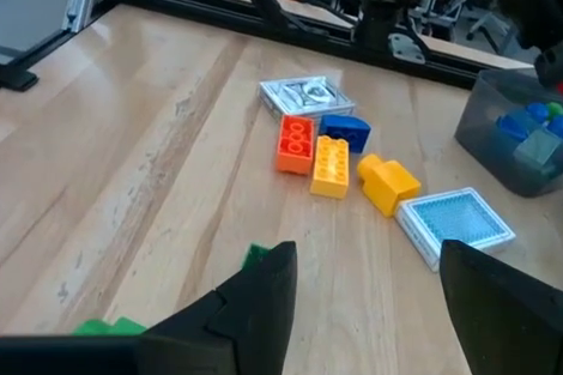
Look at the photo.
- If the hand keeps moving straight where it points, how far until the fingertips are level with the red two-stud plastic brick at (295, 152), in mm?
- 247 mm.
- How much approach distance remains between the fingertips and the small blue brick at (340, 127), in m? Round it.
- 0.29 m.
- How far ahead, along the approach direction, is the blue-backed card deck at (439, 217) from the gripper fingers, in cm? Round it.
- 22 cm in the pointing direction.
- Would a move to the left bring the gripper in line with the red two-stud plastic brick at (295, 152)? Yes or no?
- Yes
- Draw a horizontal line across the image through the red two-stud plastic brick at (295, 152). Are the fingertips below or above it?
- In the image, the fingertips are below the red two-stud plastic brick at (295, 152).
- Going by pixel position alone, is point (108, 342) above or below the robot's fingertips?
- Point (108, 342) appears below the robot's fingertips in the photo.
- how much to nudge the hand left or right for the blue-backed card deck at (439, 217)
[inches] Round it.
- Something like 3 in right.
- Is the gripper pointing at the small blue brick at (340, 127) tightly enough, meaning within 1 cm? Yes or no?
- No
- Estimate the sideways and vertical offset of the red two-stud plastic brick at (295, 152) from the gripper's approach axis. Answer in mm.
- You'd move 43 mm left and 38 mm down.
